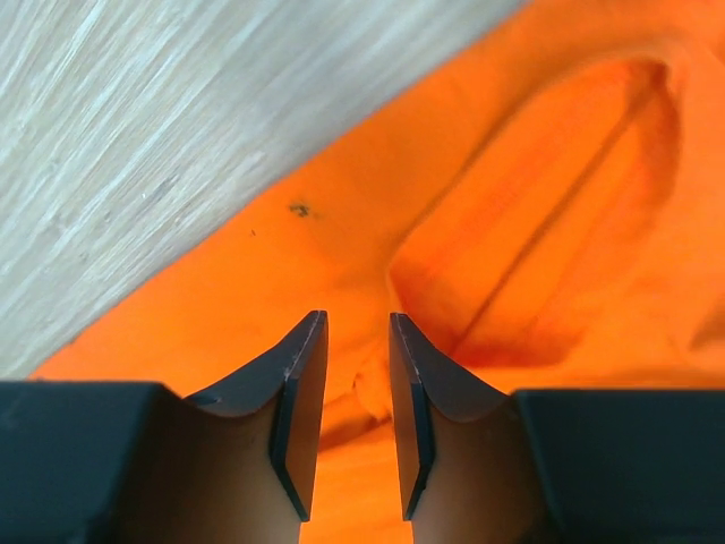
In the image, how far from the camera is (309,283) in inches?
8.31

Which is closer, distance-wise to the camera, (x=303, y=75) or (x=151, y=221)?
(x=303, y=75)

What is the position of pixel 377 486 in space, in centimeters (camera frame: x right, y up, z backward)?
(0.7, -11.7, -24.0)

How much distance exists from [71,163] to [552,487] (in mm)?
293

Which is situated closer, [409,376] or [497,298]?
[409,376]

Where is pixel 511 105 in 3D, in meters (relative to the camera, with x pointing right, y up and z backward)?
(0.053, 0.060, -0.159)

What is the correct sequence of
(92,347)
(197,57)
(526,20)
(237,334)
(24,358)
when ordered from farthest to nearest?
(24,358)
(92,347)
(237,334)
(197,57)
(526,20)

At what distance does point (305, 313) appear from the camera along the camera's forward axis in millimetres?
217

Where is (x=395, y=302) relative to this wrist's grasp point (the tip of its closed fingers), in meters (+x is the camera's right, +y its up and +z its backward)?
(0.016, 0.005, -0.042)

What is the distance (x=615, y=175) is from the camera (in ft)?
0.506

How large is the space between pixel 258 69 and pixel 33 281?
218 millimetres

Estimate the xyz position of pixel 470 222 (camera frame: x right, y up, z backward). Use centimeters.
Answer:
(4.3, 1.9, -17.7)

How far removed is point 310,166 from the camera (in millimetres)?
194

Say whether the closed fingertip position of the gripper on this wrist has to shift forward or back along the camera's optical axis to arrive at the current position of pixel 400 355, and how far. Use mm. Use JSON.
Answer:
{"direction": "back", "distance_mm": 40}

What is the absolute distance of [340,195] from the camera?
0.193 m

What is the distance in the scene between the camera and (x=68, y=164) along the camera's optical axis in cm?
25.1

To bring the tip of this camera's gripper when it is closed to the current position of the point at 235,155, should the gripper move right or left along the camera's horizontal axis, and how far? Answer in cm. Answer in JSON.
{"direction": "left", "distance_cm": 6.0}

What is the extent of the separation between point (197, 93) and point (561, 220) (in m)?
0.173

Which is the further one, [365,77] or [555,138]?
[365,77]

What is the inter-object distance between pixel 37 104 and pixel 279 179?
15.4 cm

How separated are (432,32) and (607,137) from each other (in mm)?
76

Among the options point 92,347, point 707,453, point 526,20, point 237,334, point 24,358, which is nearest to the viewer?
point 707,453

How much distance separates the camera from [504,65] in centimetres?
15.7

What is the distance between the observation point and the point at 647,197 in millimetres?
154

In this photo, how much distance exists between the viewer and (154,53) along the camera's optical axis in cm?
21.2

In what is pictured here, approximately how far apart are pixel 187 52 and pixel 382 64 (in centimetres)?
9.6

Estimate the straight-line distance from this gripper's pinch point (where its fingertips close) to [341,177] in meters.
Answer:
0.072
